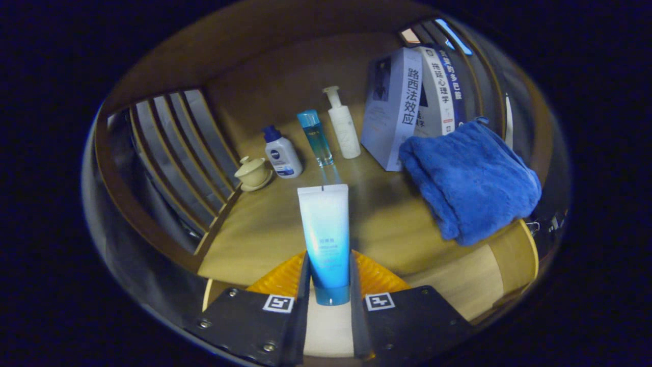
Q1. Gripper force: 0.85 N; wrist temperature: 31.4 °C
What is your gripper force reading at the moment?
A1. My gripper force reading is 0.85 N.

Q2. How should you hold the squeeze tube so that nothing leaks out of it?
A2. I should grip it gently and keep its cap closed, since squeezing hard could push the contents out.

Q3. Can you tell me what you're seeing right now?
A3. I see a white and blue tube between my gripper's jaws, with several bottles, a small lidded cup, some books and a blue towel on a wooden surface behind it.

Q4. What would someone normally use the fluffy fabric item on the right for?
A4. It's normally used for drying skin or wiping things dry.

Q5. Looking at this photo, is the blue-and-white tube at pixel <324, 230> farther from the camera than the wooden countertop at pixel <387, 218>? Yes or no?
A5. No.

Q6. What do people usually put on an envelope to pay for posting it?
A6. A postage stamp

